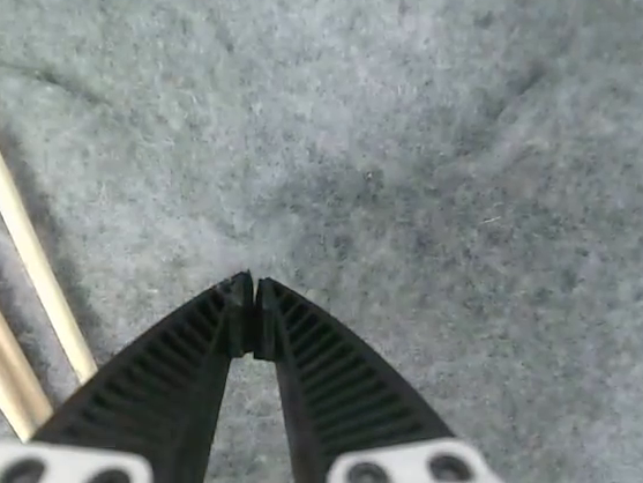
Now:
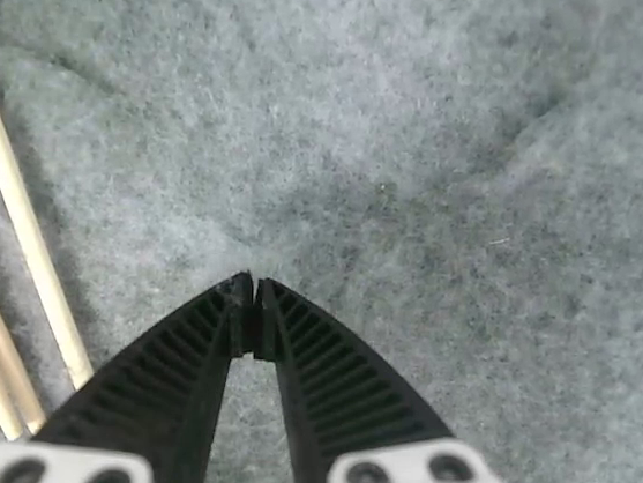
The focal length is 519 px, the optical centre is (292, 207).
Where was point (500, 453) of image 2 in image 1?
[507, 431]
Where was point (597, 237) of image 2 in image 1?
[590, 209]
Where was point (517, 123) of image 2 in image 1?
[499, 102]
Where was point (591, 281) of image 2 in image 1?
[587, 254]
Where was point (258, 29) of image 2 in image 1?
[234, 30]
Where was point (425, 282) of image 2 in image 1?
[419, 266]
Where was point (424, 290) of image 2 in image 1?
[419, 274]
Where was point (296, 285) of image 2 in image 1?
[291, 278]
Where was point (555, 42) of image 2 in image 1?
[532, 19]
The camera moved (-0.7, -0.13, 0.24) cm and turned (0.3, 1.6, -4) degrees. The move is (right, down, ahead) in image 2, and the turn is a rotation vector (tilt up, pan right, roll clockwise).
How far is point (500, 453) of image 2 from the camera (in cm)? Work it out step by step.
In image 1: (507, 431)
Lens distortion: small
With the camera's turn undone = (507, 431) rotated by (-0.3, -1.6, 4) degrees = (475, 446)
Parallax in x = 475 − 500 = -25 px
Pixels from centre = 475 − 292 = 183 px
Depth = (focal length × move right − pixels from centre × move ahead) / parallax = (519 × (-0.7) − 183 × 0.24) / (-25) = (-363.3 − 43.92) / (-25) = -407.22 / (-25) = 16.3 cm
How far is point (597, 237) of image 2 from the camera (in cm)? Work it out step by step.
In image 1: (590, 209)
Lens distortion: small
With the camera's turn undone = (590, 209) rotated by (-0.3, -1.6, 4) degrees = (570, 232)
Parallax in x = 570 − 597 = -27 px
Pixels from centre = 570 − 292 = 278 px
Depth = (focal length × move right − pixels from centre × move ahead) / parallax = (519 × (-0.7) − 278 × 0.24) / (-27) = (-363.3 − 66.72) / (-27) = -430.02 / (-27) = 15.9 cm
